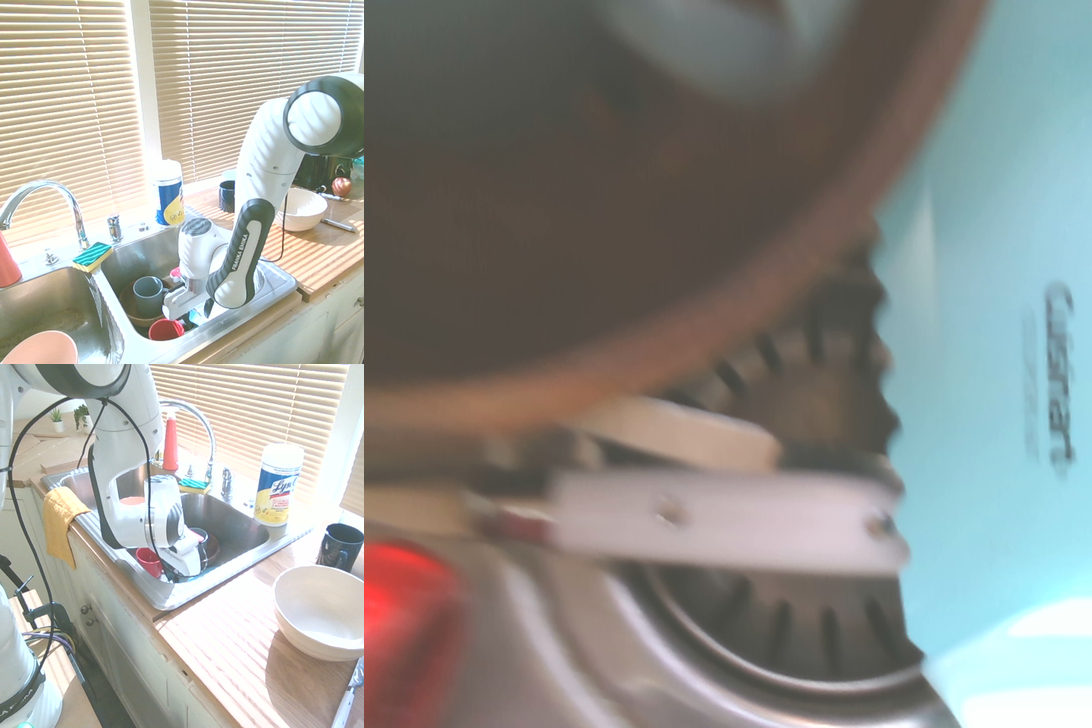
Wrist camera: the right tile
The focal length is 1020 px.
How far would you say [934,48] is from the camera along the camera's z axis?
0.13 meters

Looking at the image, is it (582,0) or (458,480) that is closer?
(582,0)

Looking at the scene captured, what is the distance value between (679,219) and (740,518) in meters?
0.05

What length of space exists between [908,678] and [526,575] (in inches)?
2.76

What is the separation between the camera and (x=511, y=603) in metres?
0.17

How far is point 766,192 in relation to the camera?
0.14m

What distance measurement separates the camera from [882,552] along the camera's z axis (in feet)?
0.54

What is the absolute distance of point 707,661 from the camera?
182 mm

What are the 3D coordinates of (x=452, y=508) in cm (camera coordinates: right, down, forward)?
(-4.5, 2.4, 17.0)

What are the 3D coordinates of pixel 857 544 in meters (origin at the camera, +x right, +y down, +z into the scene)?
(0.021, 0.030, 0.167)

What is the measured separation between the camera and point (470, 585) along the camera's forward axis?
0.575ft

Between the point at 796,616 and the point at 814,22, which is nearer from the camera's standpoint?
the point at 814,22

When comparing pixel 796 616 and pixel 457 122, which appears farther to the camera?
pixel 796 616

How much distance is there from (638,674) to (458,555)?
37mm

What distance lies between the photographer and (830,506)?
16.8 centimetres

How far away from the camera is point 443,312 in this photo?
15.8 cm

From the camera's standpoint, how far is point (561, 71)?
0.483ft

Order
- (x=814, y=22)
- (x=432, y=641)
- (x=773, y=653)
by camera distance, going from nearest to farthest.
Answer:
(x=814, y=22) < (x=432, y=641) < (x=773, y=653)

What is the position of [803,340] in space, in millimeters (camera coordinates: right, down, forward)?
(16, -5, 212)

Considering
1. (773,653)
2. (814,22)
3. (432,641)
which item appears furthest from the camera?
(773,653)

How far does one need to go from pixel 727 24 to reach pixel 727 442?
7.8 cm

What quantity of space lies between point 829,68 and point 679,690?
10.7 cm
